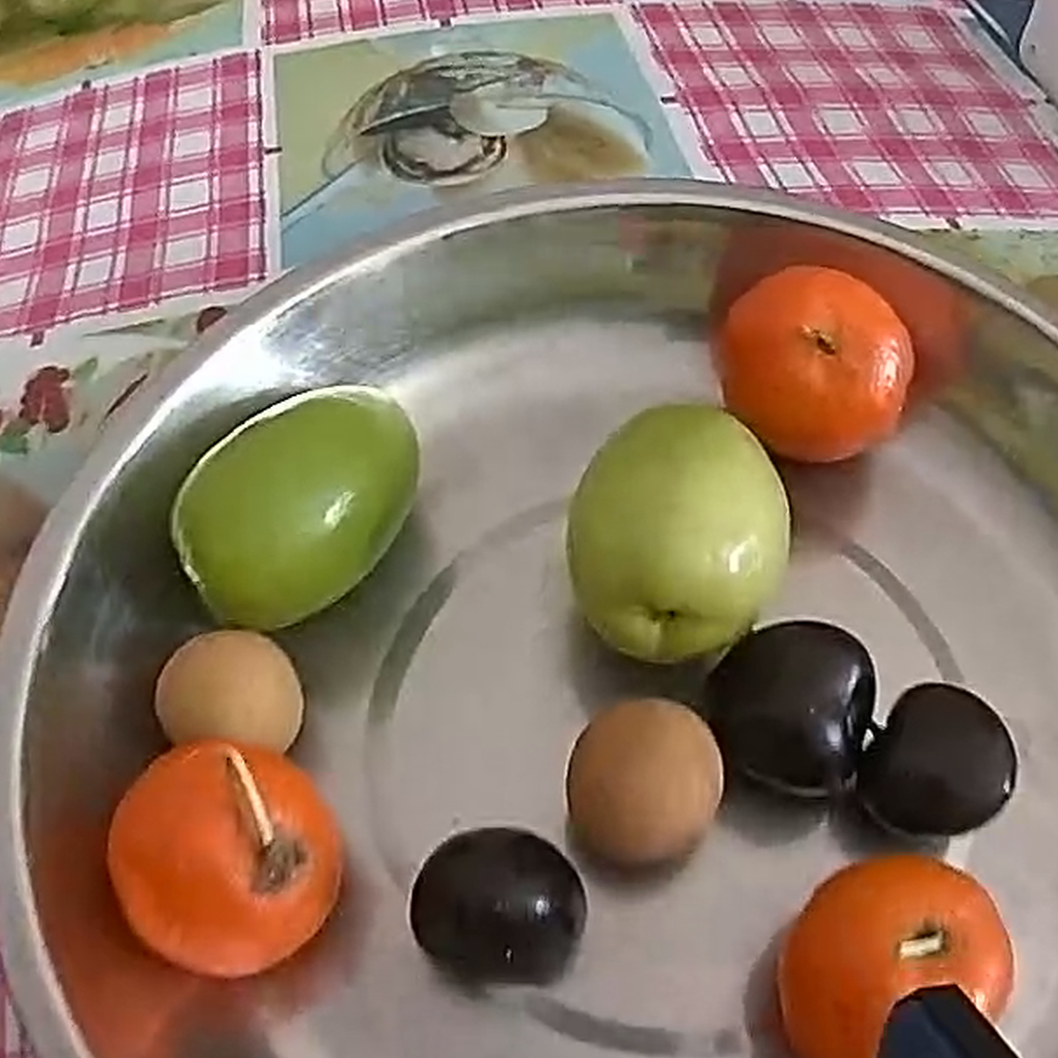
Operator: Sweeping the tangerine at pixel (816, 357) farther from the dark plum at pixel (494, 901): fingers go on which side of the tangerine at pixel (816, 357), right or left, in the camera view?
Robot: Left.
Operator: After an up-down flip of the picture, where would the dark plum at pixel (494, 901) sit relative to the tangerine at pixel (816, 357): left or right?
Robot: Left.
